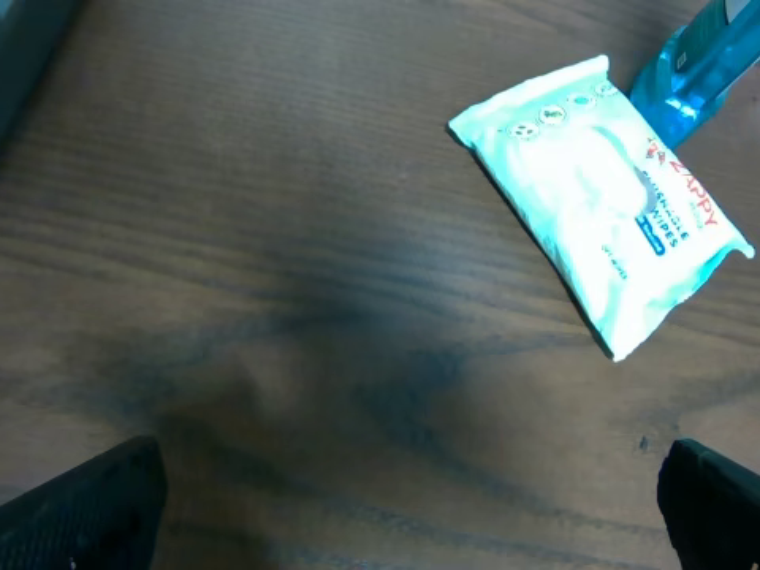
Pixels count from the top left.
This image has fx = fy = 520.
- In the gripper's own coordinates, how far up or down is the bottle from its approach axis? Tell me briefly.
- 7.5 centimeters up in the tool frame.
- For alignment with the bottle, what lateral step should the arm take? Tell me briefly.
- Probably 13.9 centimeters to the right.
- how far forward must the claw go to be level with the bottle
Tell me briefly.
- 17.0 centimeters along the approach axis.
